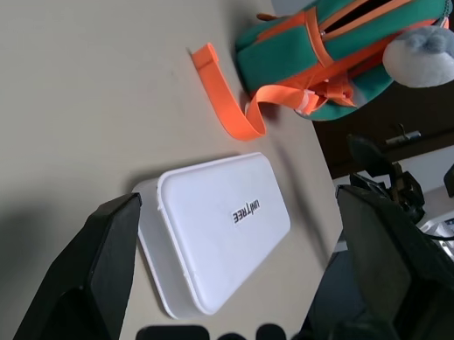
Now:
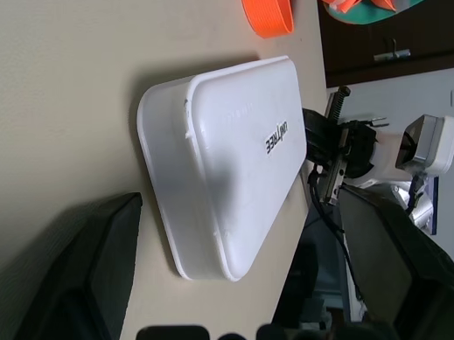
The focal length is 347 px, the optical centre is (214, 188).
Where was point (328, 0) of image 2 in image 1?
[293, 107]
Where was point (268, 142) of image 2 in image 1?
[236, 214]
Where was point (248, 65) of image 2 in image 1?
[213, 161]
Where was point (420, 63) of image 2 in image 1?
[433, 141]
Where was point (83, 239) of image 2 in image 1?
on the gripper
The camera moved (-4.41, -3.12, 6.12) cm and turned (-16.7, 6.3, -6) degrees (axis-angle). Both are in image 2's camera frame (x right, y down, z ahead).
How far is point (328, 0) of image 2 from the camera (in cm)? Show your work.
In image 1: (293, 107)
Lens distortion: small
Without the rotation = (293, 107) rotated by (16.7, -6.3, 6) degrees = (275, 0)
Parallax in x = 275 - 328 = -53 px
Pixels from centre = 275 - 214 = 61 px
Depth = (focal length · move right - pixels from centre · move ahead) / parallax = (347 · (-4.41) - 61 · 6.12) / (-53) = (-1530.27 - 373.32) / (-53) = -1903.59 / (-53) = 35.9 cm
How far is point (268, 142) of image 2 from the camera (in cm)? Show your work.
In image 1: (236, 214)
Lens distortion: small
Without the rotation = (236, 214) rotated by (16.7, -6.3, 6) degrees = (200, 112)
Parallax in x = 200 - 268 = -68 px
Pixels from centre = 200 - 214 = -14 px
Depth = (focal length · move right - pixels from centre · move ahead) / parallax = (347 · (-4.41) - (-14) · 6.12) / (-68) = (-1530.27 - (-85.68)) / (-68) = -1444.59 / (-68) = 21.2 cm
